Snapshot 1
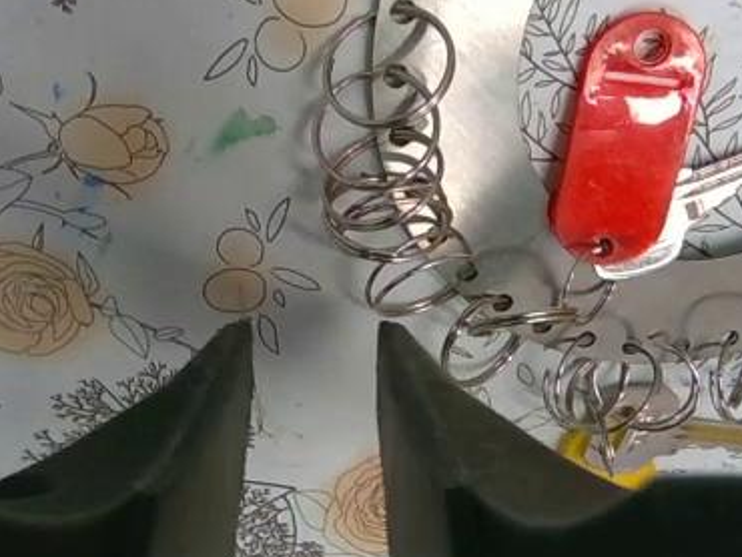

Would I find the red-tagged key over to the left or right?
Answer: Right.
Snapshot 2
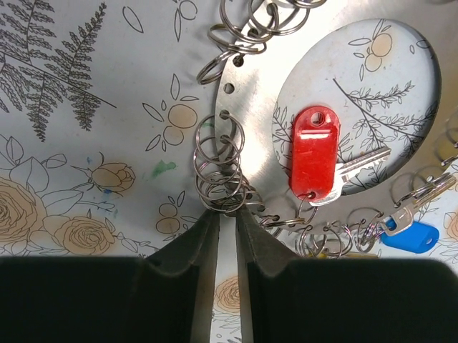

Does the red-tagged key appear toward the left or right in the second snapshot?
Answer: Right.
